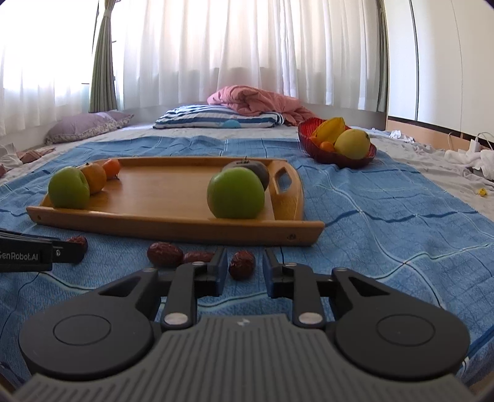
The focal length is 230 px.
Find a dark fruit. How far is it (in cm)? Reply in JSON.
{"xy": [242, 264], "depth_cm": 16.5}
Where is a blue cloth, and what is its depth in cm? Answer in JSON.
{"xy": [216, 116], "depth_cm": 116.6}
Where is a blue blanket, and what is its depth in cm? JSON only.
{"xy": [393, 226], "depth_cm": 24.4}
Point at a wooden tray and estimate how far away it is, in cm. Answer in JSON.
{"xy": [156, 200], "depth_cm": 29.4}
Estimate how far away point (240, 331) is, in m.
0.052
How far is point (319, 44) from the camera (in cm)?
144.7
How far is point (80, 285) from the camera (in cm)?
14.5
